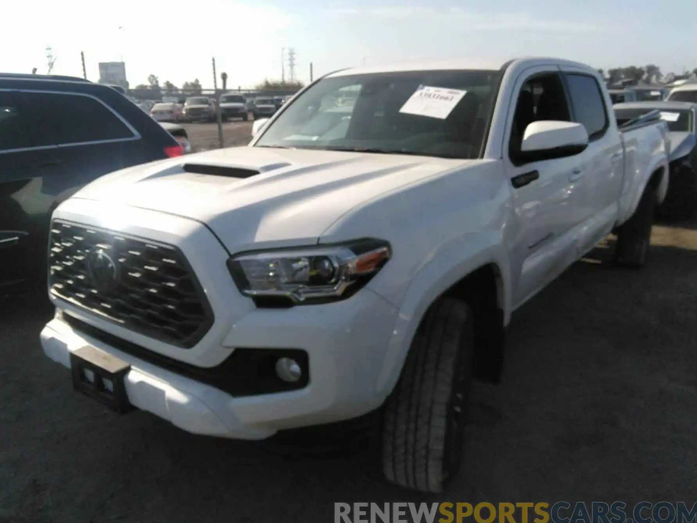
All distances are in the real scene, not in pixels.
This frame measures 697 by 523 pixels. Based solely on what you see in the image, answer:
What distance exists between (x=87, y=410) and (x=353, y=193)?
6.45 feet

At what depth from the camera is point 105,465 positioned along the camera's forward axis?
108 inches

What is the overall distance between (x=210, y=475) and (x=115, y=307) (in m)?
0.88

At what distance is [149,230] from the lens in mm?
2115

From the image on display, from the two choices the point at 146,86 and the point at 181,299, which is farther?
the point at 146,86

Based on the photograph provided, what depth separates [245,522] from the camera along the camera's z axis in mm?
2384

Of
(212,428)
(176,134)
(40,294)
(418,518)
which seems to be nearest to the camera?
(212,428)

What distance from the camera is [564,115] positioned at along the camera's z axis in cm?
381

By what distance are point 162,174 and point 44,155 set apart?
2.02 m

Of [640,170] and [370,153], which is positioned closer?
[370,153]

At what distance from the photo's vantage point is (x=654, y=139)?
18.2ft

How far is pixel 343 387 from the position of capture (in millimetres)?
1950

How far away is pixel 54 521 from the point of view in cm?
238

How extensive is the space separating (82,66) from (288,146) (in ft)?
74.2

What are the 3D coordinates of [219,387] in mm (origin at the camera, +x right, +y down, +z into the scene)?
(-435, 426, 2066)

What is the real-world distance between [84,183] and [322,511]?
3073 mm

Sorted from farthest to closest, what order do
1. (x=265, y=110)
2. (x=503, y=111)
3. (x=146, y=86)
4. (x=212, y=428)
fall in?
(x=146, y=86) → (x=265, y=110) → (x=503, y=111) → (x=212, y=428)

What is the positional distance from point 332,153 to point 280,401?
1.53 metres

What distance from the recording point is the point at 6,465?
8.95 feet

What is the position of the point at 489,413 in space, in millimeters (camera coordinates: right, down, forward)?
(736, 792, 3197)

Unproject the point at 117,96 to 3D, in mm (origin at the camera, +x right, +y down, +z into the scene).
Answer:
(-1865, -1330, 4924)

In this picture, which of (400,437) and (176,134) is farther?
(176,134)

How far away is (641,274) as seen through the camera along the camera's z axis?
5678 millimetres
